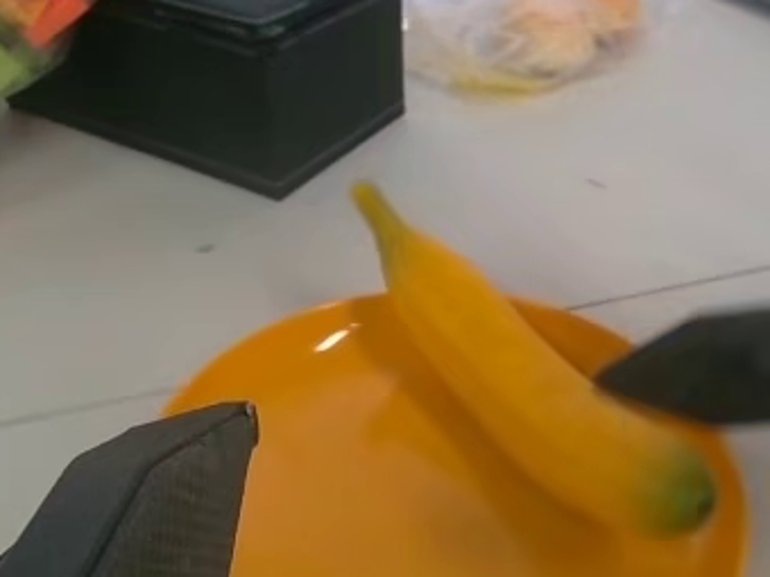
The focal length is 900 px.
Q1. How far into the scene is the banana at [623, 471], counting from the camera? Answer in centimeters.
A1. 25.4 cm

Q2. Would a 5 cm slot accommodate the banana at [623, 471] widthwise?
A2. yes

